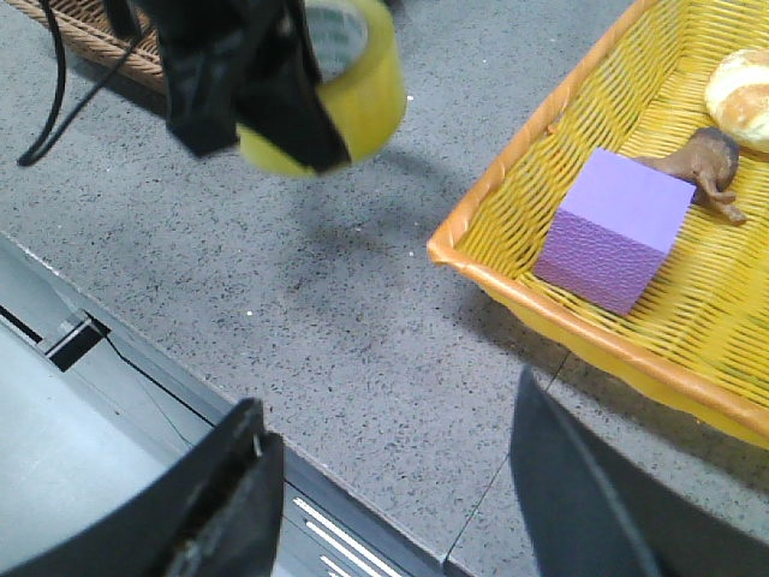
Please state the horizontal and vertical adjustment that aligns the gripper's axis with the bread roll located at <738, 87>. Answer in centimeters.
24.8 cm to the right, then 4.7 cm up.
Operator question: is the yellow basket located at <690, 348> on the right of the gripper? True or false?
True.
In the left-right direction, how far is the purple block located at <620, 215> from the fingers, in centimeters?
12.3 cm to the right.
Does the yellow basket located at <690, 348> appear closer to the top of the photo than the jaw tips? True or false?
True.
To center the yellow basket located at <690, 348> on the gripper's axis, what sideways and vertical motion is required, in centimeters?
17.1 cm to the right, then 8.7 cm down.
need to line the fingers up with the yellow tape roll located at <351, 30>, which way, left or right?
Left.
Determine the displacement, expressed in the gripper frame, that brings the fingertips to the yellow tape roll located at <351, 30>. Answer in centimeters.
2.0 cm to the left, then 8.1 cm up, then 24.2 cm forward.
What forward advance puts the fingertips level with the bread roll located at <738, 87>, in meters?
0.347 m.
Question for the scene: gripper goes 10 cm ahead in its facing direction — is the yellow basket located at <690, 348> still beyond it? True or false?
True.
